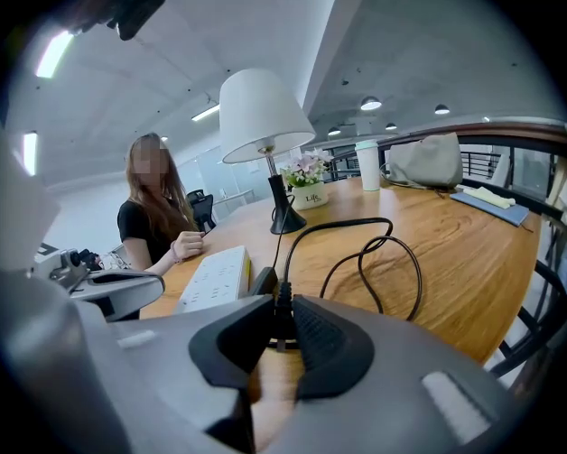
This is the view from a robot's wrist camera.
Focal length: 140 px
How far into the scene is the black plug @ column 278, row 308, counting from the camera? 0.101 meters from the camera.
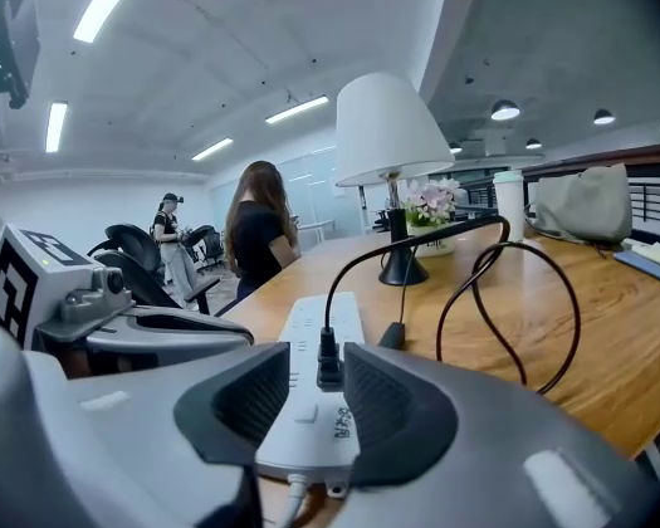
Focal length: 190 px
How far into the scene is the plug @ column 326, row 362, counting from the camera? 0.131 meters from the camera.
